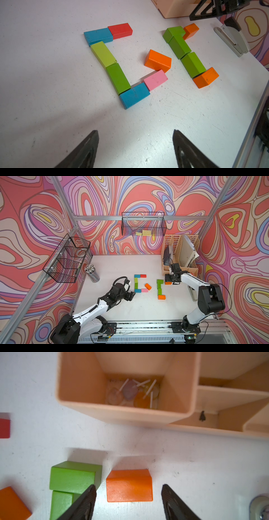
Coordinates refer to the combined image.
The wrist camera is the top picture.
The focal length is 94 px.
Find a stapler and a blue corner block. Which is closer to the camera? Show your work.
Stapler: pixel (233, 38), depth ≈ 38.1 cm
Blue corner block: pixel (134, 95), depth ≈ 19.0 cm
Comparison: 19.0 < 38.1
Closer: blue corner block
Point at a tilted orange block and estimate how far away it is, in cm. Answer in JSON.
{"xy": [157, 60], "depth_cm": 22.3}
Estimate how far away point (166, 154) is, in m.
0.179
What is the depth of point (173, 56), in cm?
28.4
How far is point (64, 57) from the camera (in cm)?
19.6
